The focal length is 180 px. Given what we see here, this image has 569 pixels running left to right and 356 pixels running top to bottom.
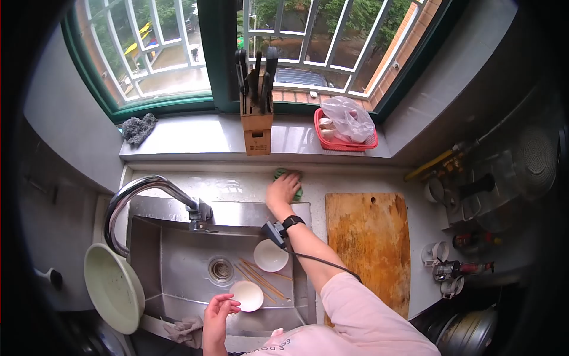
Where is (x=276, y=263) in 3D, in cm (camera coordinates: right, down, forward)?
(-6.7, 35.9, 64.8)

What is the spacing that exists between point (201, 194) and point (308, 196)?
0.348 metres

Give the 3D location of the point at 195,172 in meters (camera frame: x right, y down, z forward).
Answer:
(-0.333, 0.001, 0.555)

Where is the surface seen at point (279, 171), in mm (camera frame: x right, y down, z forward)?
(-43, -1, 561)

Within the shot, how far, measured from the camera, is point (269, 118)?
37.5 centimetres

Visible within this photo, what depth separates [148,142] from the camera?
1.533 feet

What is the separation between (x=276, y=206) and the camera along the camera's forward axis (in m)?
0.459

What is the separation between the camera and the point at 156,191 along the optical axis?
19.57 inches

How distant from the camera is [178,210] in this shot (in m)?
0.497

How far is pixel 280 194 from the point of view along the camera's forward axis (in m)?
0.487

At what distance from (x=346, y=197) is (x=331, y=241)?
14.9 centimetres

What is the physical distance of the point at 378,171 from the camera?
24.80 inches

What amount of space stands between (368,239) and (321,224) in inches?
6.38

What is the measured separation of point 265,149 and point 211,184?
233mm

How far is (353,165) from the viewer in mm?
598

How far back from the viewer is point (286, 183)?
53.2 centimetres
